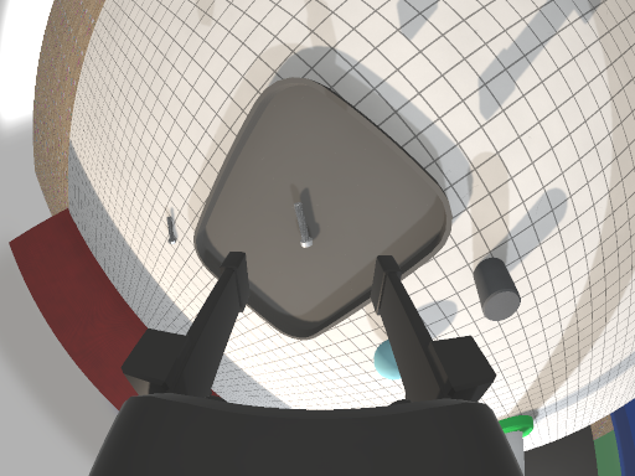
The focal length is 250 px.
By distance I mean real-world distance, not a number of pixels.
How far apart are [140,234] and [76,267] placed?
1.175 ft

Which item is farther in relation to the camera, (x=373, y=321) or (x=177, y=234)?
(x=177, y=234)

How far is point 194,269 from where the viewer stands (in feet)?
0.916

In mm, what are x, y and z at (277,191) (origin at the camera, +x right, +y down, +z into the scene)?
(-31, -36, 187)

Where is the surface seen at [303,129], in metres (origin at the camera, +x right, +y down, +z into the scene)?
(-0.010, -0.074, 0.158)

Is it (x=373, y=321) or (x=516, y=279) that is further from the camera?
(x=373, y=321)

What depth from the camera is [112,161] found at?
25.7cm

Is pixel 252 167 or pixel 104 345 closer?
pixel 252 167

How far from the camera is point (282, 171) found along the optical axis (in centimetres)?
17.8

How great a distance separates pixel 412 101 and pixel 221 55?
15.0 centimetres

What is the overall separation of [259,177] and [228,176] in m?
0.032

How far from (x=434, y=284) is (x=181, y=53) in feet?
0.976

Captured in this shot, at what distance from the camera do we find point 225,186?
0.662ft

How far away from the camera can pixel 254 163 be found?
18.2cm

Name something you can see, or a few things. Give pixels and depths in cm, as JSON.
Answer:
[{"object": "tray", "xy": [335, 198], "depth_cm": 17.3}, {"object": "ball", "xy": [386, 361], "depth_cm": 18.9}, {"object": "bolt", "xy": [303, 226], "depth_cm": 18.5}, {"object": "cylinder", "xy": [496, 289], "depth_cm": 12.4}]

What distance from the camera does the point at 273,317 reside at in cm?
25.2

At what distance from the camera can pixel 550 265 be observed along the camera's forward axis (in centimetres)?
13.4

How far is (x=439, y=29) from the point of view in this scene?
0.326 ft
